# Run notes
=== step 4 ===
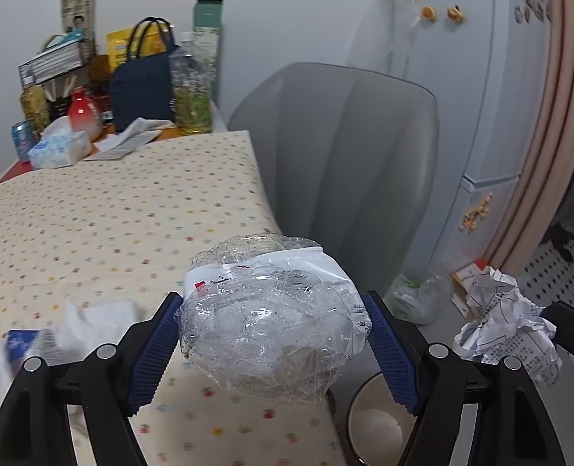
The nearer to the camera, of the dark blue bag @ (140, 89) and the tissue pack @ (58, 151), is the tissue pack.
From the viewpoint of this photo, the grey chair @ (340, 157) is 53 cm away.
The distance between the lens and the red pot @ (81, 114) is 50 cm.
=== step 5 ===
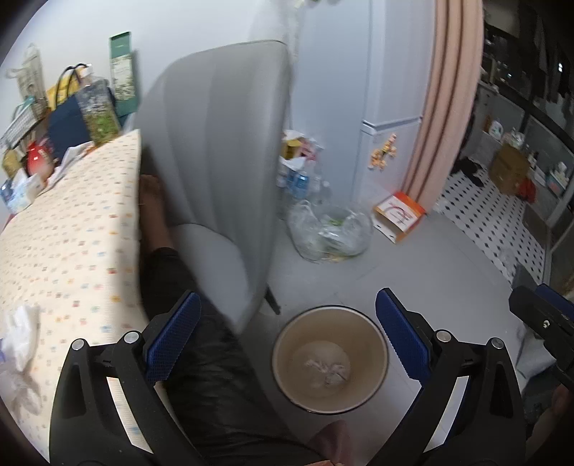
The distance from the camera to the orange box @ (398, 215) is 105 cm.
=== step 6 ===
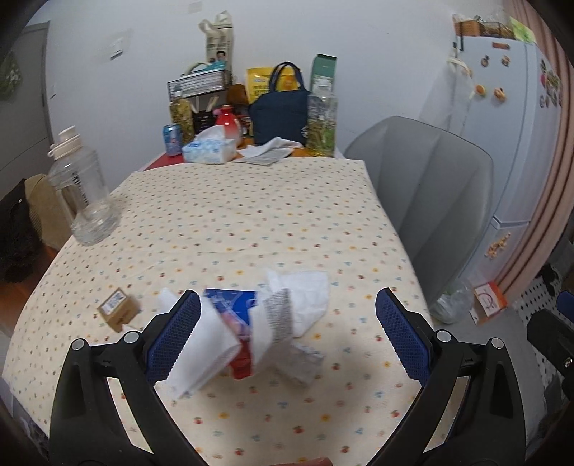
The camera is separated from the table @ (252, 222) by 36 cm.
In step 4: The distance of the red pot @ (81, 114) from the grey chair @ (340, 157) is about 61 cm.
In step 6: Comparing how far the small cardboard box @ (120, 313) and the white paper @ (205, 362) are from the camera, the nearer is the white paper.
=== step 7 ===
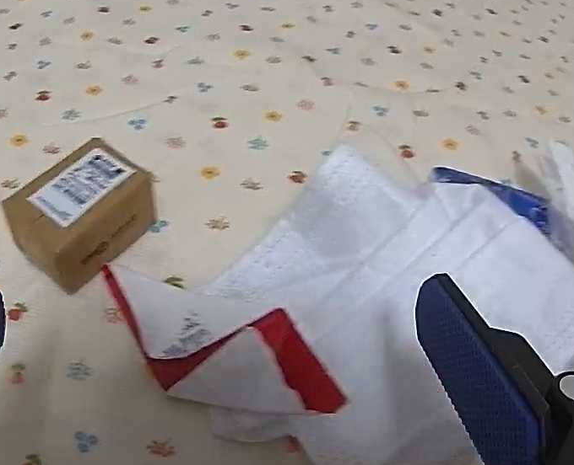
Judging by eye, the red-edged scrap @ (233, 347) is 15 cm from the camera.
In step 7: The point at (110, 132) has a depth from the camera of 22 cm.
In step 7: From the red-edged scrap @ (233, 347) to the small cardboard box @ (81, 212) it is 6 cm.
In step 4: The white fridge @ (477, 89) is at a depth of 64 cm.
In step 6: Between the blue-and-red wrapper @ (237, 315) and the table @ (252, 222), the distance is 18 cm.
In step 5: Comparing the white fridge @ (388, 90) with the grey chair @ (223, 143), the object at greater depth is the white fridge.
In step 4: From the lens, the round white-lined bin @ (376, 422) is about 57 cm away.
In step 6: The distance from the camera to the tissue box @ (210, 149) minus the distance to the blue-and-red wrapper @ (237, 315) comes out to 34 cm.
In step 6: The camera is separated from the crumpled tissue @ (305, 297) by 22 cm.
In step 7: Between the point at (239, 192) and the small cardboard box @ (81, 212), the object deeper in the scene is the point at (239, 192).
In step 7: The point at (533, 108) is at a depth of 27 cm.
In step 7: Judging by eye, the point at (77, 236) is 15 cm from the camera.
